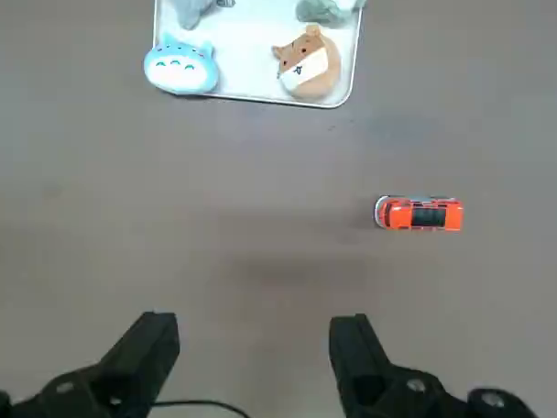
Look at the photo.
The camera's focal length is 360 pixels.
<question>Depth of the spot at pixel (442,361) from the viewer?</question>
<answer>About 0.613 metres.</answer>
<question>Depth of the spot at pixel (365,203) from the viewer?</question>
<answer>About 0.573 metres.</answer>
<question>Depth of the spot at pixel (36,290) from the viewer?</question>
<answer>About 0.606 metres.</answer>
